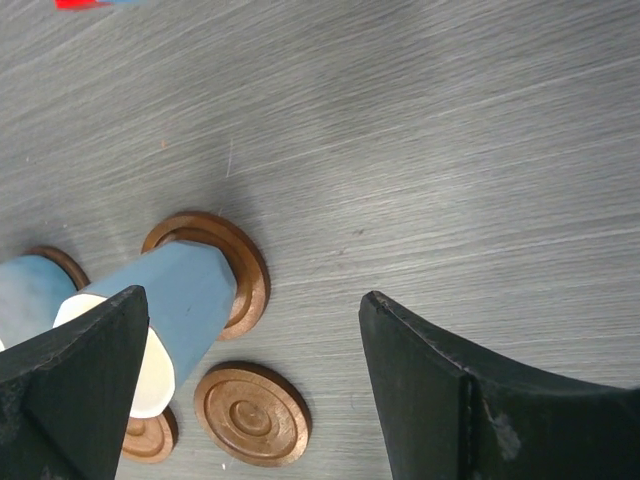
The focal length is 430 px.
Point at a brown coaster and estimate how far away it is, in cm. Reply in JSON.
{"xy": [253, 417], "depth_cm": 38.6}
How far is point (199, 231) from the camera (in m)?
0.325
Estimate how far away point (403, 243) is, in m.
0.284
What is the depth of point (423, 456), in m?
0.092
